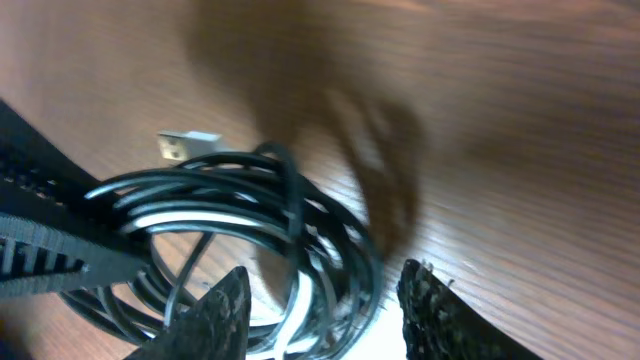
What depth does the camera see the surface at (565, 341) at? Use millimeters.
128 millimeters
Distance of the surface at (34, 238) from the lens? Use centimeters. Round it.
9 centimeters
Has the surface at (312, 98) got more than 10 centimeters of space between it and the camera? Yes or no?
Yes
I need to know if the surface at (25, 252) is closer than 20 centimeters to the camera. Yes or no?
Yes
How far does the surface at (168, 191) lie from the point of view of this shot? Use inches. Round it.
4 inches
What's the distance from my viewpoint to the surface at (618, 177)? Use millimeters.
120 millimeters
